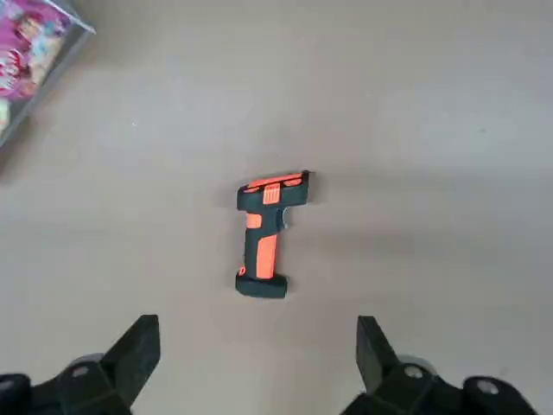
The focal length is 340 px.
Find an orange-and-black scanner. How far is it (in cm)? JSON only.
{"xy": [263, 233], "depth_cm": 47.4}
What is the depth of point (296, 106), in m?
0.48
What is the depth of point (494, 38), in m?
0.46
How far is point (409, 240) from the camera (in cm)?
51.0
